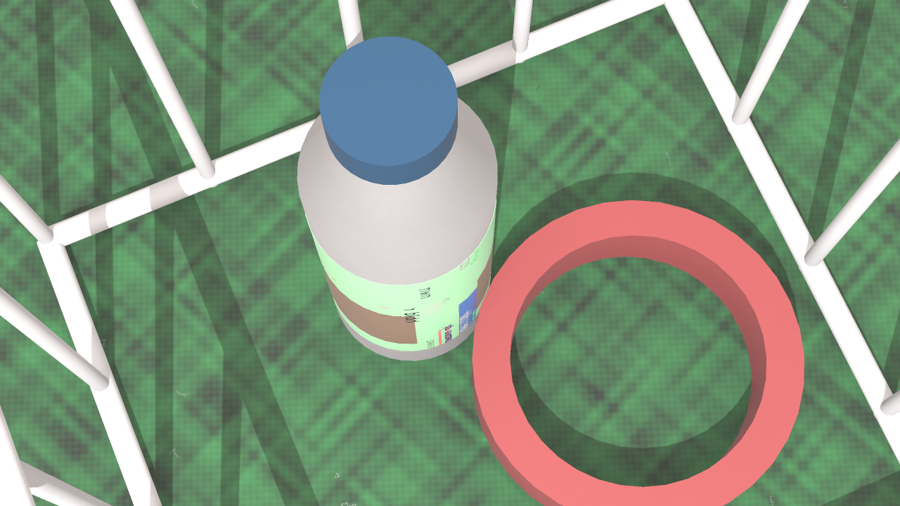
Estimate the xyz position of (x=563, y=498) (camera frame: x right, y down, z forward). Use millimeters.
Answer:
(33, 71, 436)

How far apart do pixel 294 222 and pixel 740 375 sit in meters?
0.149

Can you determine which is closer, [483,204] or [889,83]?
[483,204]

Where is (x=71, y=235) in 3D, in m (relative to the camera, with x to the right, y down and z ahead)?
(-0.119, -0.006, 0.475)

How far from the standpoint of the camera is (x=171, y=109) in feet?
1.381

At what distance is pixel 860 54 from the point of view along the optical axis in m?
0.499

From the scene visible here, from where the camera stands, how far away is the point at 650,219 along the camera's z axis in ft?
1.505

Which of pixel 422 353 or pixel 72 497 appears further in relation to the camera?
pixel 422 353

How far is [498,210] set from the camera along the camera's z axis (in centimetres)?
48.5

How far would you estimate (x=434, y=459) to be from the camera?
46.3 centimetres

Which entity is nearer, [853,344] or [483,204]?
[483,204]

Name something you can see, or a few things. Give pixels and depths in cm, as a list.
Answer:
- bottle (400, 199): 34.4 cm

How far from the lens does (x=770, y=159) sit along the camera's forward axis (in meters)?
0.481

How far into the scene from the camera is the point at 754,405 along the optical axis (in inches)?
17.88

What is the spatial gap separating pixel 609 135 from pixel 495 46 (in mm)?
47

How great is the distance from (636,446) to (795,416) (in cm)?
5.0

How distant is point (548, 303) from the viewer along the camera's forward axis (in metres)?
0.476

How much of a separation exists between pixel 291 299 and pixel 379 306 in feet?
0.256
